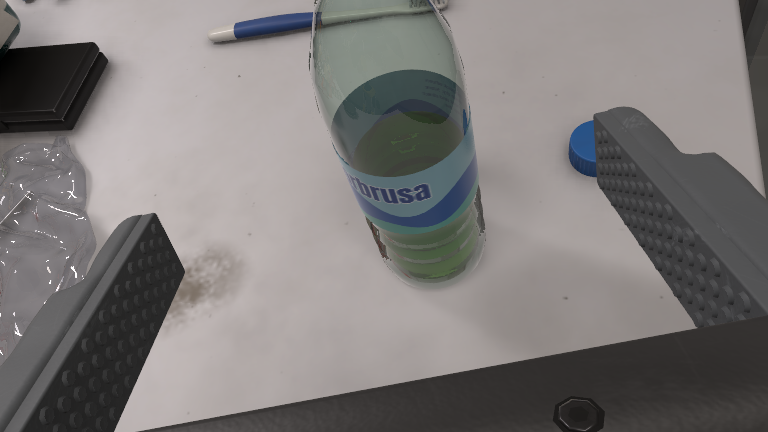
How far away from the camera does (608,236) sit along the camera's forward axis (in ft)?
1.012

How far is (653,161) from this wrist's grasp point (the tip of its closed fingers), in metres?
0.066

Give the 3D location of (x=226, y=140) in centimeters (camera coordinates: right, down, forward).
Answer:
(-10.8, -5.2, 40.7)

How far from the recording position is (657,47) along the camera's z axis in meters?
0.372

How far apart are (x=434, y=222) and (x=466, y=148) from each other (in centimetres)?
3.7

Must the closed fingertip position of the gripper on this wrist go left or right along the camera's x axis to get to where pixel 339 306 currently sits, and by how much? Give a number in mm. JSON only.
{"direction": "left", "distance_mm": 22}

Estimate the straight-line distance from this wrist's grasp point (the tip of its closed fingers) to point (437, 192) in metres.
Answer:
0.090

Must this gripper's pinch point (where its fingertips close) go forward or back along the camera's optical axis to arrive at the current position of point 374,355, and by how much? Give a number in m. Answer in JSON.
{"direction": "forward", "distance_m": 0.147}

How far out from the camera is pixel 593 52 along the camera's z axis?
38.1 centimetres

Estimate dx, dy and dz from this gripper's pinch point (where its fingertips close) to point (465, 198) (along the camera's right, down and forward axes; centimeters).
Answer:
(3.7, -0.3, 10.3)

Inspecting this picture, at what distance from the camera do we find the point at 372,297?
12.51 inches

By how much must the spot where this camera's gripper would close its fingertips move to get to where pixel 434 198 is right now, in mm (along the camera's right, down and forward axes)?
(23, -2, 89)

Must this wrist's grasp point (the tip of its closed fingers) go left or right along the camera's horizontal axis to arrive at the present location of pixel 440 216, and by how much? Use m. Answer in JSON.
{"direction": "right", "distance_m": 0.026}

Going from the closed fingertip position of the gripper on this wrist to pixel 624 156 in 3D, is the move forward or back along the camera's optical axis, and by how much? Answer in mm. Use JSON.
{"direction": "back", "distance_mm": 28}

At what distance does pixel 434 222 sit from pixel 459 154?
0.036m

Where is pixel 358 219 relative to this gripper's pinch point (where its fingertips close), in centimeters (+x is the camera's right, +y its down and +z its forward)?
(-1.3, 0.7, 19.5)

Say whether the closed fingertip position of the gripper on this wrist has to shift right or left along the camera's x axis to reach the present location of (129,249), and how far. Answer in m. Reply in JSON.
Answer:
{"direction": "left", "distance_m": 0.057}

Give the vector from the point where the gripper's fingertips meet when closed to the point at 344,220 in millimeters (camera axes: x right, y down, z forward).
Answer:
(-21, 7, 197)

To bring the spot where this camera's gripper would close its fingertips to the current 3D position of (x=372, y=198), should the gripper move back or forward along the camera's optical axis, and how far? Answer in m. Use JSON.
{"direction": "forward", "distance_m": 0.092}

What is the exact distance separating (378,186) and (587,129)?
15.5 centimetres
